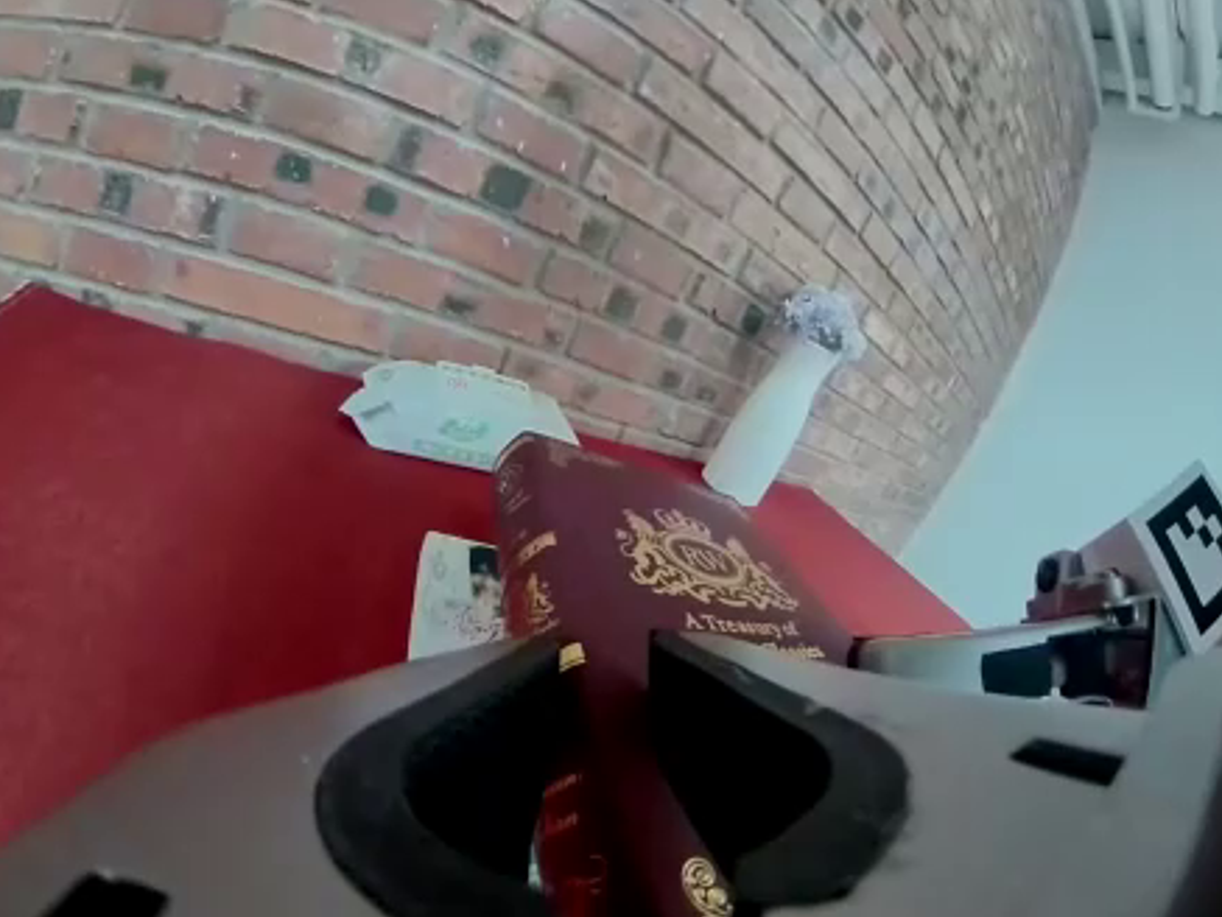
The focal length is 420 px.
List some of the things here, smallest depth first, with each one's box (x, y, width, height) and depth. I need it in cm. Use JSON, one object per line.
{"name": "small picture card", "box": [408, 531, 98, 129], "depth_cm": 20.4}
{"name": "white bottle", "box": [702, 338, 140, 168], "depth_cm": 53.6}

